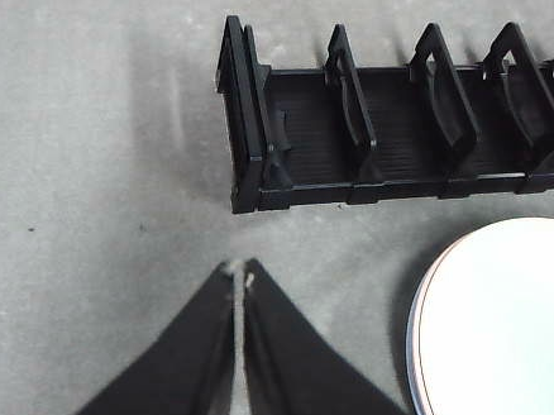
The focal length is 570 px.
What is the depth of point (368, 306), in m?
0.39
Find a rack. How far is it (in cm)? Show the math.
Position in the image: (340, 130)
Edge pixels: (425, 29), (425, 195)
Size in pixels = 195 − 29 = 166 px
True size ≈ 12.5 cm
Depth = focal length × true size ÷ size in pixels = 570 × 12.5 ÷ 166 = 42.9 cm
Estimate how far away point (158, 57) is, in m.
0.47
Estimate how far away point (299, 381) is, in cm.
7.7
